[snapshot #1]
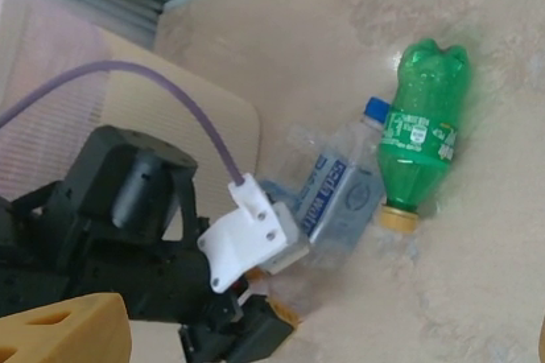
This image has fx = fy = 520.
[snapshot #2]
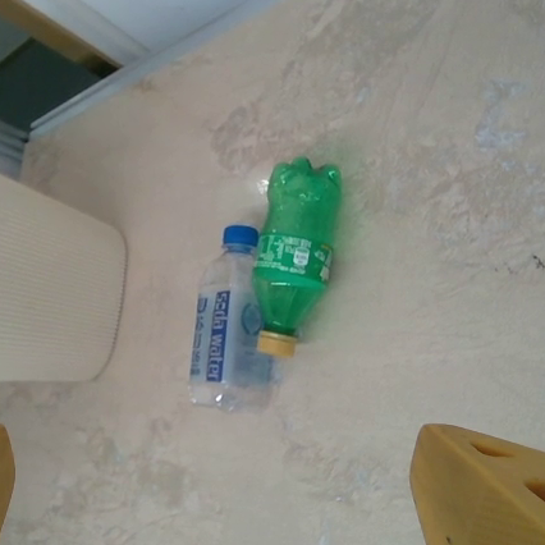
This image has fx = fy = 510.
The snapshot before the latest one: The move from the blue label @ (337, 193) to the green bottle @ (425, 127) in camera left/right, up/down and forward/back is 6.9 cm to the right, 5.7 cm up and 4.0 cm back.
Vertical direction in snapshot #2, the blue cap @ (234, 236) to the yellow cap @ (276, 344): down.
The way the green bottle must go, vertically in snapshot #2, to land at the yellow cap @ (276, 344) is down.
